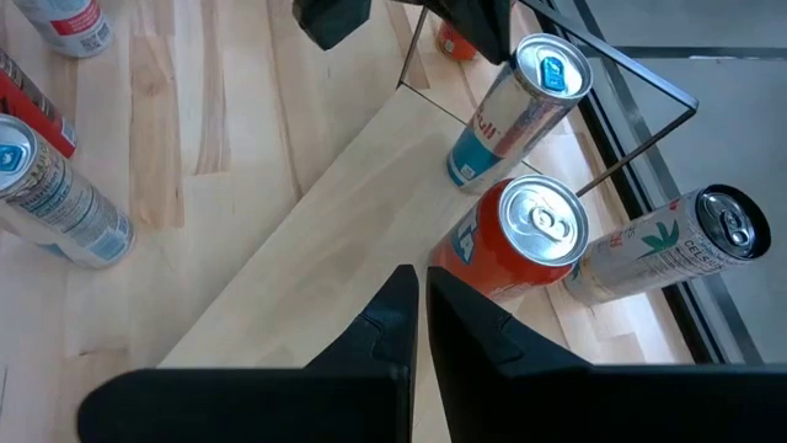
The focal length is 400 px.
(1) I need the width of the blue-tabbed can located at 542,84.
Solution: around 0.049 metres
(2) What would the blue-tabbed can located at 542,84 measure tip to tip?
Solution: around 0.137 metres
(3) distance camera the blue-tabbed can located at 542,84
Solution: around 0.243 metres
